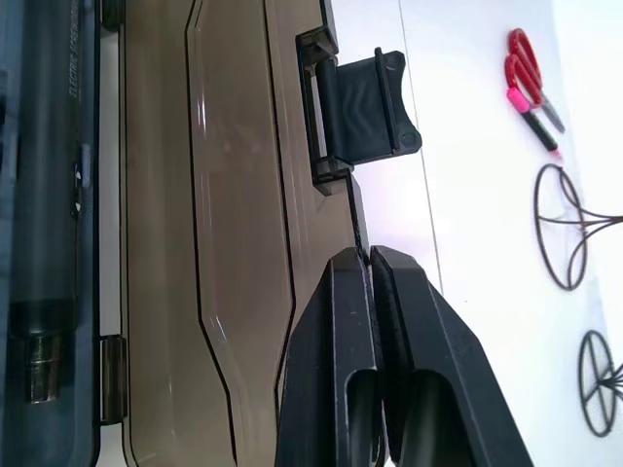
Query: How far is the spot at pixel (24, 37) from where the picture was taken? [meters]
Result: 0.138 meters
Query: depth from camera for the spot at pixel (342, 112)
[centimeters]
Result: 11.6 centimeters
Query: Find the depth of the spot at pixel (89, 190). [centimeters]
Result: 14.1 centimeters
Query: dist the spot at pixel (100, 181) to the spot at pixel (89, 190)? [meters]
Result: 0.027 meters
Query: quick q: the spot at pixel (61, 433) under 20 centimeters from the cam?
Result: yes
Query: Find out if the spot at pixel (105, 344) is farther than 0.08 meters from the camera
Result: yes
